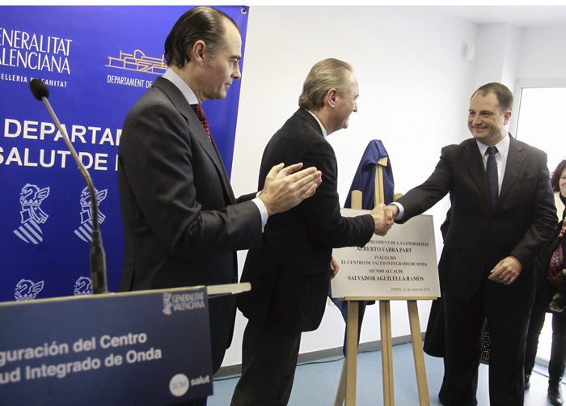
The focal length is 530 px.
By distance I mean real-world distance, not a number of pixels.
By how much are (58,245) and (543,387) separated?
11.0 ft

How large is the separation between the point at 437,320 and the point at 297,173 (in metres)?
2.06

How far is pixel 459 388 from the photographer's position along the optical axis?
2.86m

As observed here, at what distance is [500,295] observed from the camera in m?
2.60

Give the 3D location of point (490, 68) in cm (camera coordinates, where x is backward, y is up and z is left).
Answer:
(-461, 118, -182)

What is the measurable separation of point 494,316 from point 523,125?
277 cm

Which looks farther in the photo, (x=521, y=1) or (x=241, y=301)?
(x=521, y=1)

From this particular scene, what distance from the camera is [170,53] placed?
154 cm

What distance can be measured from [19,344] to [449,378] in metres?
2.57

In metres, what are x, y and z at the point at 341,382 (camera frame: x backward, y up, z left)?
(-2.64, -0.91, -0.29)

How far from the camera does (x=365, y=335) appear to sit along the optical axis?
4.18m

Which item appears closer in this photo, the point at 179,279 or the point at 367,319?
the point at 179,279

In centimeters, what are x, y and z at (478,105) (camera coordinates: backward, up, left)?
(-265, 49, -98)

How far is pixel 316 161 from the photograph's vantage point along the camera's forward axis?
1.88 meters

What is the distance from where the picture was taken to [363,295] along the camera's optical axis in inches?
97.0

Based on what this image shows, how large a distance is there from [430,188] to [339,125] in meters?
0.91

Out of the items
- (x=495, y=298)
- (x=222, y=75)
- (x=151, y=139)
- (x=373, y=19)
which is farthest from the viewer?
(x=373, y=19)

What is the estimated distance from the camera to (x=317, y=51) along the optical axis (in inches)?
141

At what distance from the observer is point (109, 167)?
2.35 m

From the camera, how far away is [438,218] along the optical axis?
4699 mm

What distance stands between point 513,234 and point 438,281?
1.40 feet

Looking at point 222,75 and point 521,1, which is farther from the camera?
point 521,1

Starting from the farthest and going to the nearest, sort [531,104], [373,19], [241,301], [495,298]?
1. [531,104]
2. [373,19]
3. [495,298]
4. [241,301]
